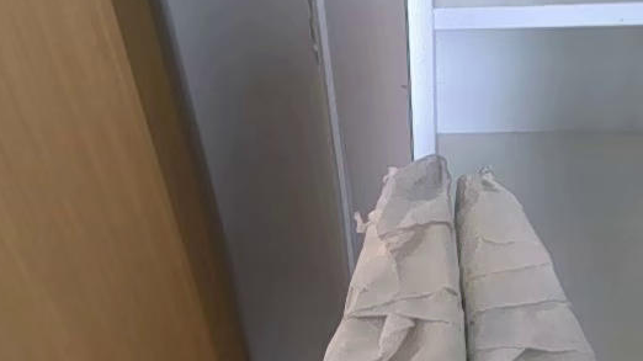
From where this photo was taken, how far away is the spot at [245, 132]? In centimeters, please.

50.7 centimeters

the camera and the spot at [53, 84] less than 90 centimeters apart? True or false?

True

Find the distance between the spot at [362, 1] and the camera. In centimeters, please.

48.6 centimeters

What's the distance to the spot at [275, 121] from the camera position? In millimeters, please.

503 millimeters

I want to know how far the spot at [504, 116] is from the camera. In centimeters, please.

114.9 centimeters

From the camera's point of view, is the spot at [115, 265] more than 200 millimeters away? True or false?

True

